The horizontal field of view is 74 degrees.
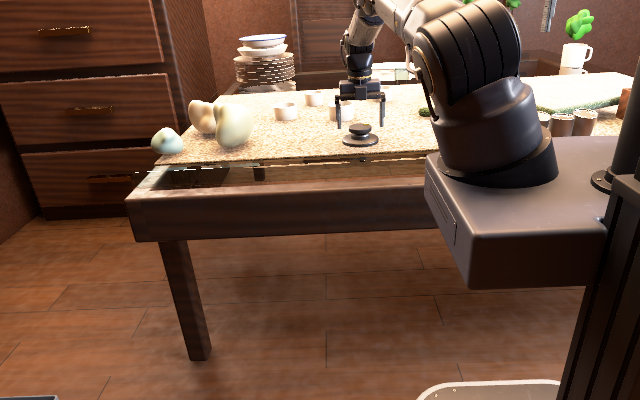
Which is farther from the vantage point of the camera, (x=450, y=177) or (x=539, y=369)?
(x=539, y=369)

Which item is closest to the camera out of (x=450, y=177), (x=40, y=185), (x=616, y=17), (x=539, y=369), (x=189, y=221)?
(x=450, y=177)

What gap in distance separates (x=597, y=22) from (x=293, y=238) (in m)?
2.642

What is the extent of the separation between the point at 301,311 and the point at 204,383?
0.460 m

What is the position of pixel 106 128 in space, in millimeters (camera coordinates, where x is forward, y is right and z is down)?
(2269, -1132, -379)

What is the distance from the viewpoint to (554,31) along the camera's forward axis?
3.025 m

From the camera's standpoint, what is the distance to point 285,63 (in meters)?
2.205

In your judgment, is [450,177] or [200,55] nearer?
[450,177]

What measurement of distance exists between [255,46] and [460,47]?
1740 mm

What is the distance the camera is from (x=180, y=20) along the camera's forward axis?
2246mm

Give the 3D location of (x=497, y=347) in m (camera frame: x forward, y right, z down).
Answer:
(1.505, 0.624, 0.519)

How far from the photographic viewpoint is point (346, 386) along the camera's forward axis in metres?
1.398

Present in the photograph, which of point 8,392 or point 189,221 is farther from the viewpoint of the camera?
point 8,392

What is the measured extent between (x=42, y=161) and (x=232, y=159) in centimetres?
171.4

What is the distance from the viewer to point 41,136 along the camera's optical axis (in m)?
2.293

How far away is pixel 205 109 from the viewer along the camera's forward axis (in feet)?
4.552

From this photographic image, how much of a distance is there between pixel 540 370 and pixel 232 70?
2702mm

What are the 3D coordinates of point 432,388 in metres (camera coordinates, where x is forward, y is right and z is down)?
(1.079, 0.283, 0.475)

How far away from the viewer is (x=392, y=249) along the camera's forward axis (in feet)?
6.876

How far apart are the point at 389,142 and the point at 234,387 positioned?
37.20 inches

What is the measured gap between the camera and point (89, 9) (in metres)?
2.011

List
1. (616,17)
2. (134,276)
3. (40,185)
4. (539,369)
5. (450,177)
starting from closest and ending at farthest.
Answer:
1. (450,177)
2. (539,369)
3. (134,276)
4. (40,185)
5. (616,17)

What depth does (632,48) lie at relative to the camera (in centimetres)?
307.0
